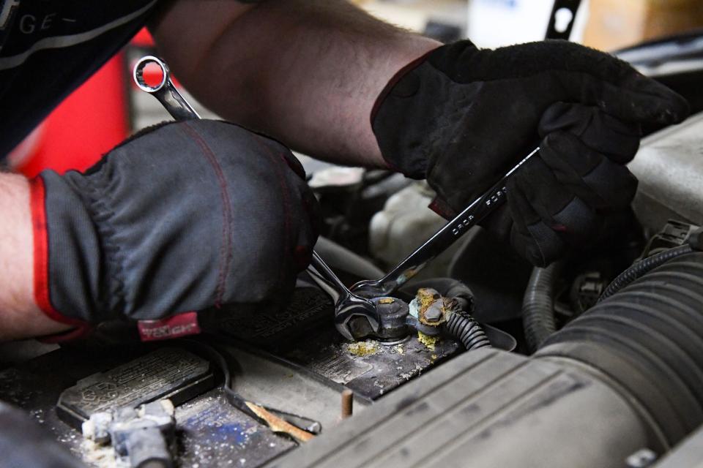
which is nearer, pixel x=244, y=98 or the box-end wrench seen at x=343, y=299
the box-end wrench seen at x=343, y=299
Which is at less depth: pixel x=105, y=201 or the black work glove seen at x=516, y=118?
pixel x=105, y=201
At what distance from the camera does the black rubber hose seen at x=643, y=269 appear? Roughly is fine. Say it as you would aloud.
sixty centimetres
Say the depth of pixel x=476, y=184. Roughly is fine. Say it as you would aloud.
sixty-four centimetres
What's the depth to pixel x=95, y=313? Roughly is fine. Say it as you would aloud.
fifty-four centimetres
